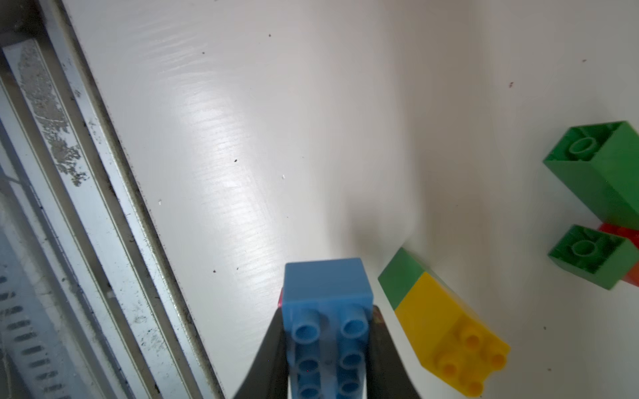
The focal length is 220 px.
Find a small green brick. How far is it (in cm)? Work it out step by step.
Position in the image: (402, 272)
Opposite edges: (385, 294), (413, 258)
Apparent span = √((413 - 385)² + (294 - 258)²) = 46 px
True span ≈ 3.1 cm
Depth = focal length · true span / apparent span = 220 · 3.1 / 46 = 14.8 cm
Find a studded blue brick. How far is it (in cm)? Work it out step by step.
Position in the image: (327, 300)
Opposite edges: (284, 328), (368, 328)
Apparent span = 368 - 284 = 84 px
True span ≈ 3.1 cm
Depth = focal length · true span / apparent span = 220 · 3.1 / 84 = 8.1 cm
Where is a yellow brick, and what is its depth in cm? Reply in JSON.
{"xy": [458, 349], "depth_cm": 10.5}
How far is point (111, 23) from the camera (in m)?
0.14
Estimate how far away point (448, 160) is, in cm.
16.8
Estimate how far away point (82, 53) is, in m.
0.14
